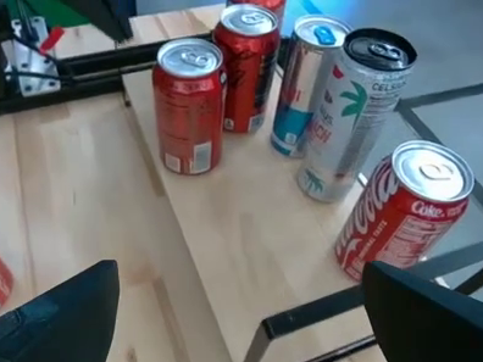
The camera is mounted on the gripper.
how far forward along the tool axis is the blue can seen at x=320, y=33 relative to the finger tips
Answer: 0.274 meters
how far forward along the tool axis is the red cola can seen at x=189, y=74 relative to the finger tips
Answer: 0.242 meters
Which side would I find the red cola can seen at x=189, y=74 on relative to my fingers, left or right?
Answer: Left
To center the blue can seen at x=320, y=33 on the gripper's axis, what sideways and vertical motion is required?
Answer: 0.081 meters to the right, then 0.081 meters up
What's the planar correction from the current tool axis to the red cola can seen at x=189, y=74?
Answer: 0.030 meters to the left, then 0.047 meters up
